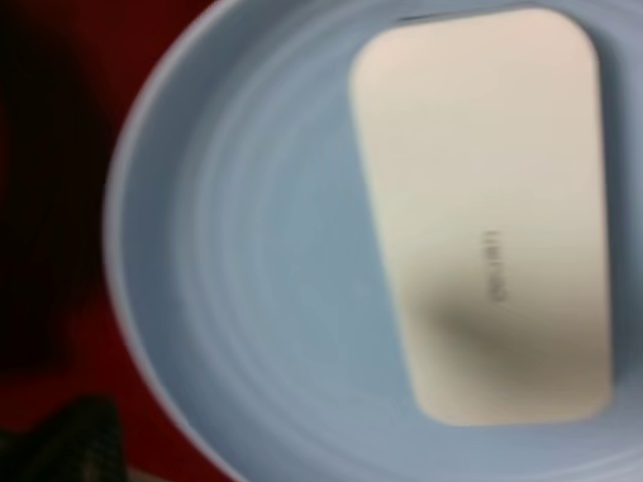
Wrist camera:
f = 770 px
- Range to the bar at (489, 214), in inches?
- 8.2 inches
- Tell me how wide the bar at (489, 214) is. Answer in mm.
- 61 millimeters
